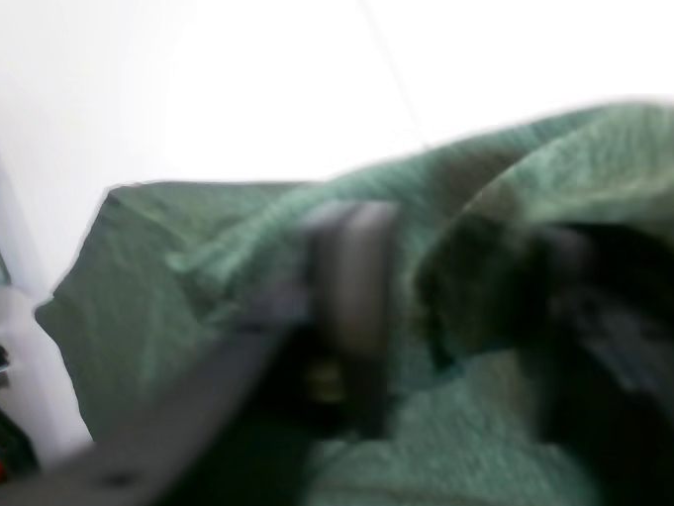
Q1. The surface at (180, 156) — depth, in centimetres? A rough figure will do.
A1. Roughly 27 cm from the viewpoint.

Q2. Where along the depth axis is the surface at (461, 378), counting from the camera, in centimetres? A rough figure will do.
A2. The surface at (461, 378) sits about 14 cm away.

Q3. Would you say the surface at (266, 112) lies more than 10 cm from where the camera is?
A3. Yes.

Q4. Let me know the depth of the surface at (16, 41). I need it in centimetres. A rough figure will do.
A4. That's 44 cm.

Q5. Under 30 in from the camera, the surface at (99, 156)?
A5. Yes.

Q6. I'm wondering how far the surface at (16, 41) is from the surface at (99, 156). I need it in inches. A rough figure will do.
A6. roughly 6 in

